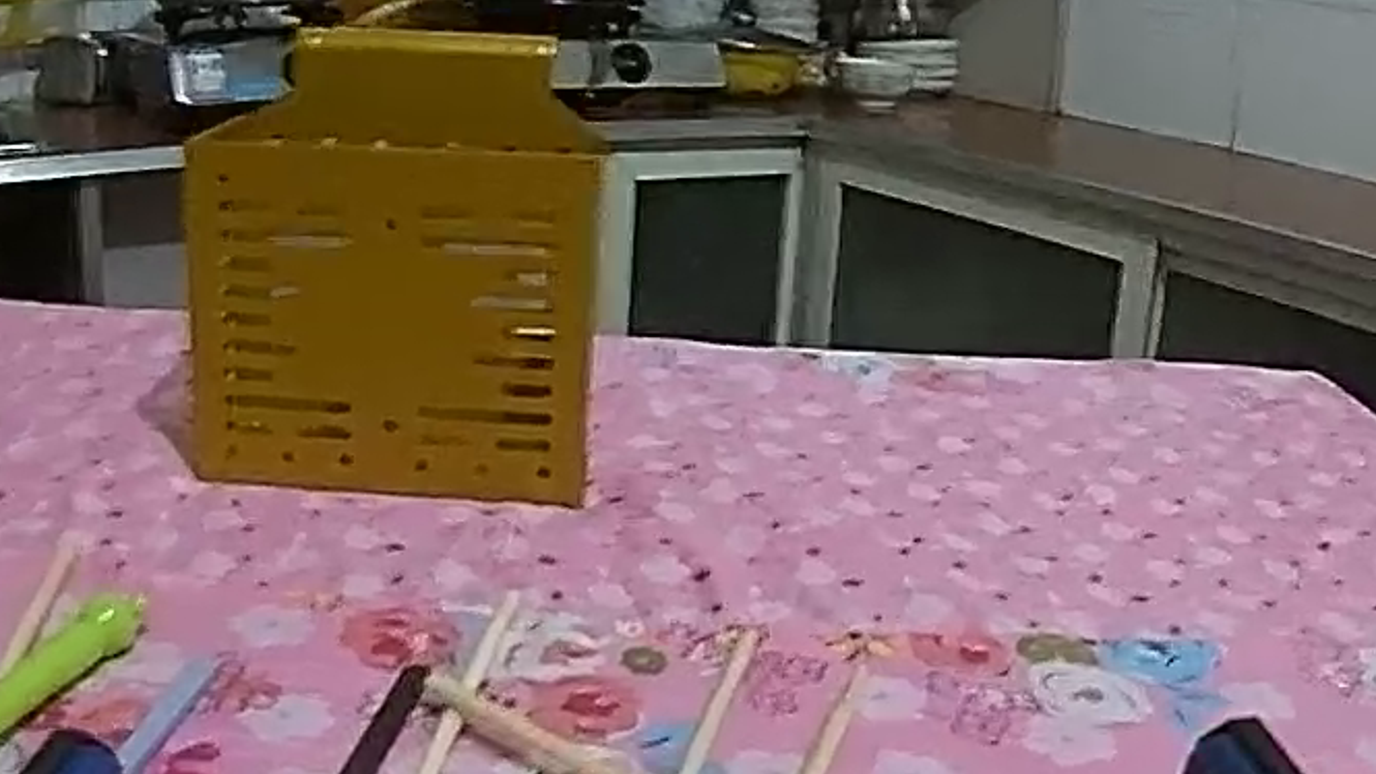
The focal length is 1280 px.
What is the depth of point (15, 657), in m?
0.331
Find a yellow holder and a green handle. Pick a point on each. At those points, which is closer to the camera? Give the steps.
Yellow holder: at (396, 226), depth ≈ 44.6 cm
Green handle: at (108, 628), depth ≈ 34.1 cm
Comparison: 34.1 < 44.6
Closer: green handle
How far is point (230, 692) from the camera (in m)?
0.333
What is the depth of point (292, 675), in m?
0.345
